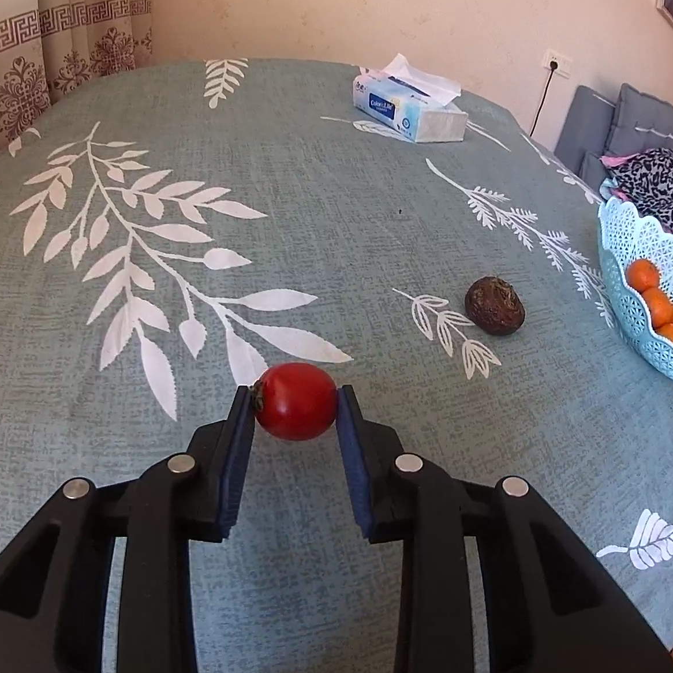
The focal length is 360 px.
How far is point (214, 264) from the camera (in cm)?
20.7
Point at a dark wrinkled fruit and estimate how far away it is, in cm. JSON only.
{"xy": [492, 303], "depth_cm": 18.4}
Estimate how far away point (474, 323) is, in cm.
19.7
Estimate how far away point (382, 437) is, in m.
0.087
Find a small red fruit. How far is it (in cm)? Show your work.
Location: (293, 397)
Edge pixels: (294, 362), (294, 440)
Size in pixels = 440 - 362 = 78 px
Real size ≈ 2.6 cm
Depth = focal length * real size / size in pixels = 360 * 2.6 / 78 = 12.0 cm
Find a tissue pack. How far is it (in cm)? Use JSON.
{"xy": [396, 103], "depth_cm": 34.3}
